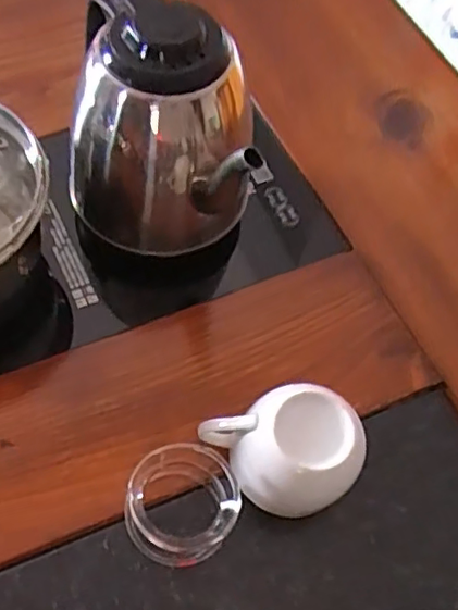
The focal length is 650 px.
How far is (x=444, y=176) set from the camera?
1.936 feet

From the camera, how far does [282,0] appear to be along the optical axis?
0.690 m

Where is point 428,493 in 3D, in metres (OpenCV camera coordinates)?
(0.132, 0.128, 0.439)

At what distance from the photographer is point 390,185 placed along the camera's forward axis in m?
0.583

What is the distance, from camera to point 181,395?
448 mm

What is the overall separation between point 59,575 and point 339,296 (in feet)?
0.943

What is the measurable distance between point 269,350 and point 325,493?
4.66 inches

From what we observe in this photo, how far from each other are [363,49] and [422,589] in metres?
0.487

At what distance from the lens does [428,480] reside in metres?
0.443

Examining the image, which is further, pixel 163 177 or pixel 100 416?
pixel 163 177

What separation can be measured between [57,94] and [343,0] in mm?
298

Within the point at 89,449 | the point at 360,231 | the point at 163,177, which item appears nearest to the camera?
the point at 89,449

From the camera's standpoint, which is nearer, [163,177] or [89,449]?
[89,449]

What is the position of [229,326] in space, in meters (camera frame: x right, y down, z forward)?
(-0.002, 0.019, 0.483)

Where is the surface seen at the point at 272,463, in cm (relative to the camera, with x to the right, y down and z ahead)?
(2.4, 9.2, 36.7)

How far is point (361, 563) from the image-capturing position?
1.335ft

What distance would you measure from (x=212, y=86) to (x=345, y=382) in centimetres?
21.4

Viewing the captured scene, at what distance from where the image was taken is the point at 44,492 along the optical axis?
0.398 meters

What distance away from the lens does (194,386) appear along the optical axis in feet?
1.486

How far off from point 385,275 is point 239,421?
201 millimetres

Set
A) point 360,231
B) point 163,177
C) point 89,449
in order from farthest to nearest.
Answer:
1. point 360,231
2. point 163,177
3. point 89,449

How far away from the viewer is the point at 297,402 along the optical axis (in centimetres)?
38.1
